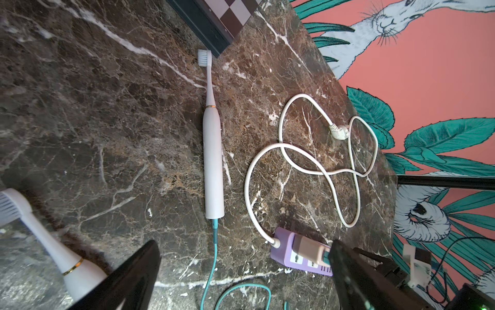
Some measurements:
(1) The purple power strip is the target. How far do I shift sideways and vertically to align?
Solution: 0.06 m right; 0.17 m down
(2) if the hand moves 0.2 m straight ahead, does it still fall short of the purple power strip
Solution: no
